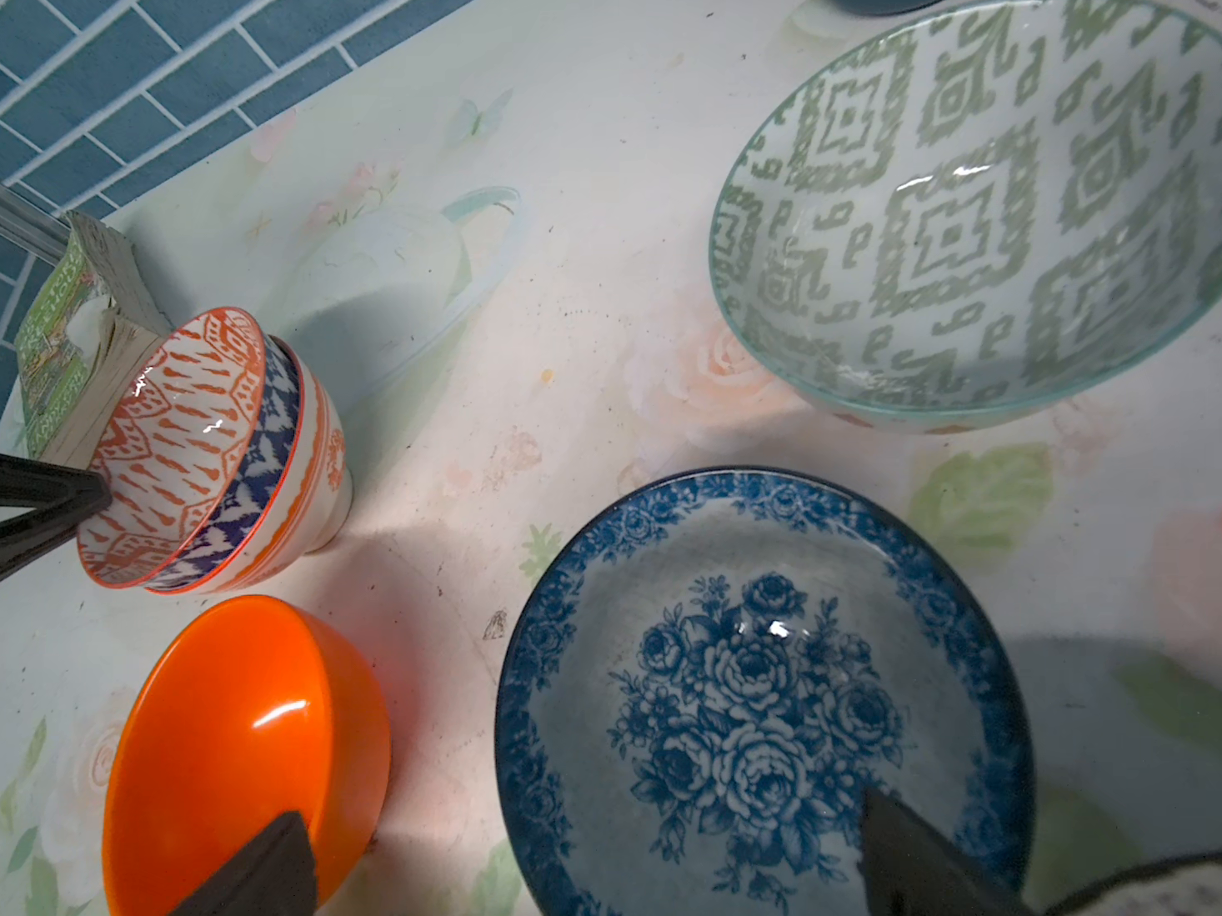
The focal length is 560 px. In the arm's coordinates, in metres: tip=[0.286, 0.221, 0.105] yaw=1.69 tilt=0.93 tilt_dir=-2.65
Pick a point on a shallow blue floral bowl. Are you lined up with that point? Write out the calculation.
Shallow blue floral bowl: pixel (758, 658)
Going straight down, the gripper lands at: (704, 796)
Gap right in the picture ≈ 0.018 m
Gap up in the picture ≈ 0.036 m
Picture right, in the arm's axes = (cos(yaw), sin(yaw)) = (cos(1.69), sin(1.69)) = (-0.119, 0.993)
Picture up, in the arm's axes = (-sin(yaw), cos(yaw)) = (-0.993, -0.119)
Move = gap right × picture right + gap up × picture up = 0.018 × (-0.119, 0.993) + 0.036 × (-0.993, -0.119) = (-0.038, 0.014) m
New position = tip + move = (0.286, 0.221) + (-0.038, 0.014) = (0.248, 0.235) m
Distance to move = √((-0.038)² + 0.014²) = 0.040 m
Lined up (within 0.02 m)? 0.040 ≥ 0.02, so no
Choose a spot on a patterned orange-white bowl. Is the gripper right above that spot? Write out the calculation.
Patterned orange-white bowl: pixel (185, 417)
Going straight down, the gripper lands at: (704, 796)
Gap right in the picture ≈ -0.227 m
Gap up in the picture ≈ 0.147 m
Picture right, in the arm's axes = (cos(yaw), sin(yaw)) = (cos(1.69), sin(1.69)) = (-0.119, 0.993)
Picture up, in the arm's axes = (-sin(yaw), cos(yaw)) = (-0.993, -0.119)
Move = gap right × picture right + gap up × picture up = -0.227 × (-0.119, 0.993) + 0.147 × (-0.993, -0.119) = (-0.119, -0.243) m
New position = tip + move = (0.286, 0.221) + (-0.119, -0.243) = (0.167, -0.022) m
Distance to move = √((-0.119)² + (-0.243)²) = 0.271 m
Lined up (within 0.02 m)? 0.271 ≥ 0.02, so no
